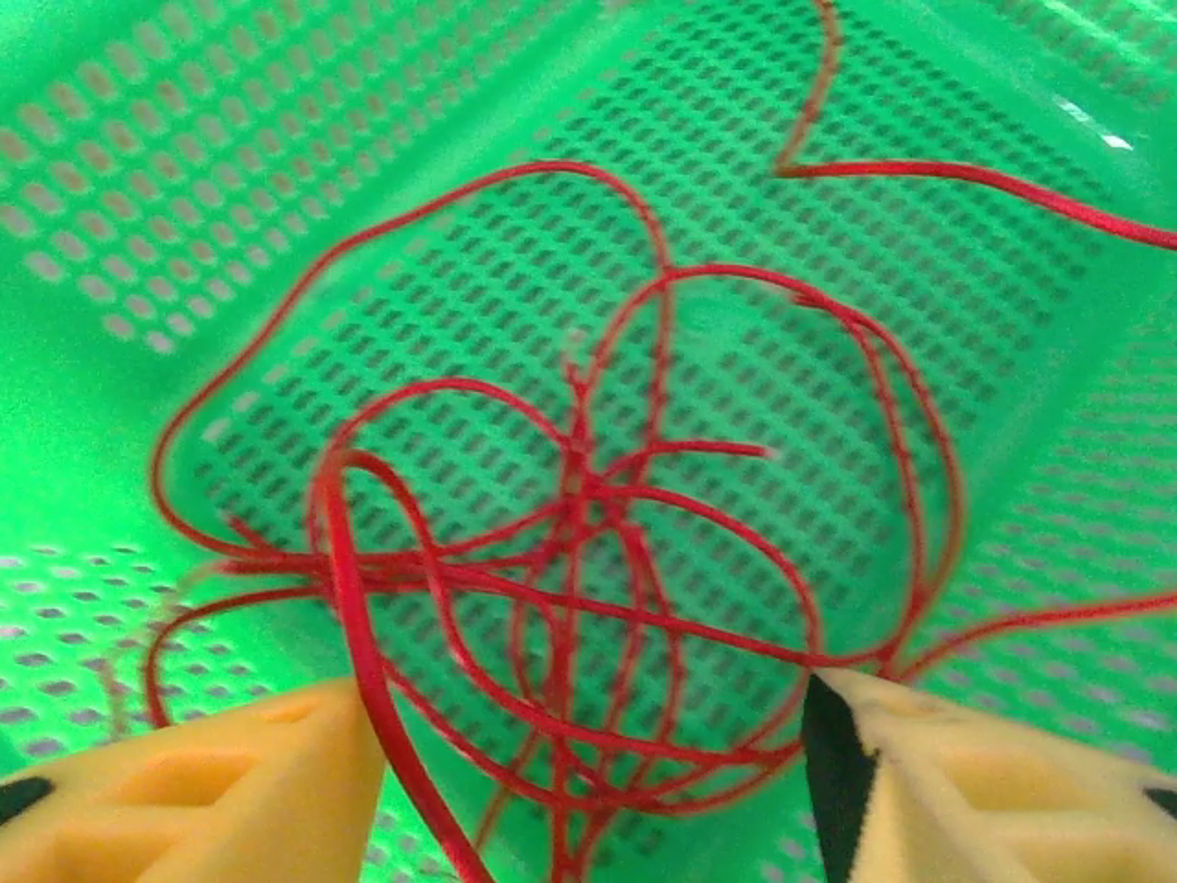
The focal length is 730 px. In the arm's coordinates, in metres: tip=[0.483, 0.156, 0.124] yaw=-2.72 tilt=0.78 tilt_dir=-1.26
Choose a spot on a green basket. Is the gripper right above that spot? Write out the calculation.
Green basket: at (194, 146)
Going straight down, the gripper lands at: (552, 697)
Offset right in the image: about -0.091 m
Offset up in the image: about 0.129 m
Image right, in the arm's axes = (cos(yaw), sin(yaw)) = (cos(-2.72), sin(-2.72)) = (-0.912, -0.409)
Image up, in the arm's axes = (-sin(yaw), cos(yaw)) = (0.409, -0.912)
Move = offset right * image right + offset up * image up = -0.091 * (-0.912, -0.409) + 0.129 * (0.409, -0.912) = (0.136, -0.080) m
Target = tip + move = (0.483, 0.156) + (0.136, -0.080) = (0.619, 0.076) m
Length of the move = sqrt(0.136^2 + (-0.080)^2) = 0.158 m
Lined up (within 0.02 m)? 0.158 >= 0.02, so no
